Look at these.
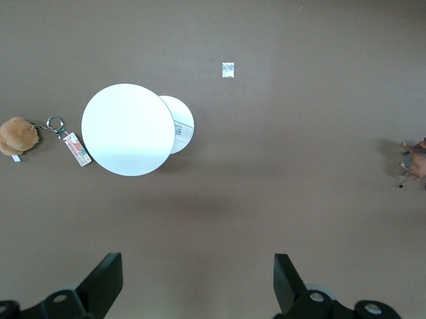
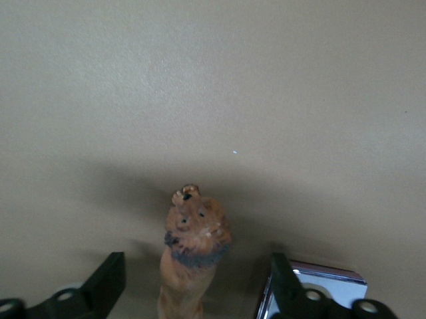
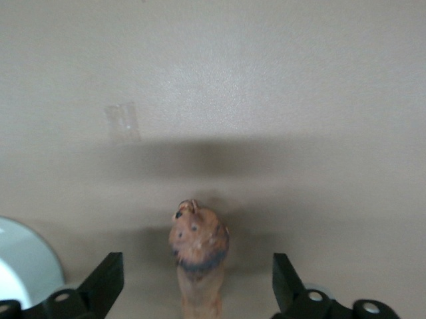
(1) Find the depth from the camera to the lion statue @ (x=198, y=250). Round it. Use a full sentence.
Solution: The lion statue @ (x=198, y=250) lies at roughly 13 centimetres from the camera.
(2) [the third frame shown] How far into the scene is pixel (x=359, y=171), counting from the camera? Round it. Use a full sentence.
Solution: The depth of pixel (x=359, y=171) is 20 centimetres.
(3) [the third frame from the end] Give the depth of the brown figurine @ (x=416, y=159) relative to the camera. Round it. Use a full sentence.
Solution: By my estimate, the brown figurine @ (x=416, y=159) is 58 centimetres from the camera.
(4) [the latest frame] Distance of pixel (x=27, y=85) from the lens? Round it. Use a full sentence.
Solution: Pixel (x=27, y=85) lies at roughly 19 centimetres from the camera.
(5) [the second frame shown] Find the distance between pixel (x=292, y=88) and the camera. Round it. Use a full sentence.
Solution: Relative to the camera, pixel (x=292, y=88) sits at a depth of 18 centimetres.
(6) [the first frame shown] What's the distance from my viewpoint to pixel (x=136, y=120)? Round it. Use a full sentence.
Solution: In camera coordinates, pixel (x=136, y=120) has a depth of 32 centimetres.
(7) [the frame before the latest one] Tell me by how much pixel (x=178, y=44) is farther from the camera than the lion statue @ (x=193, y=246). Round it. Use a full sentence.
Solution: From the camera, pixel (x=178, y=44) is more distant than the lion statue @ (x=193, y=246) by 4 centimetres.
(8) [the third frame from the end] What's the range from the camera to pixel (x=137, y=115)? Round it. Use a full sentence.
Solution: The depth at pixel (x=137, y=115) is 32 centimetres.
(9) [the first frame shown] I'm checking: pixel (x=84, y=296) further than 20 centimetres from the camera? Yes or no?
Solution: No
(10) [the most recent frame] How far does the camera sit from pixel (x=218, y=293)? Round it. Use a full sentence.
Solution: Pixel (x=218, y=293) sits 17 centimetres from the camera.
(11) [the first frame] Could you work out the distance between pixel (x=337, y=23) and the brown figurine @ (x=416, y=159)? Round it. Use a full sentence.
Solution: Pixel (x=337, y=23) and the brown figurine @ (x=416, y=159) sit about 35 centimetres from each other.
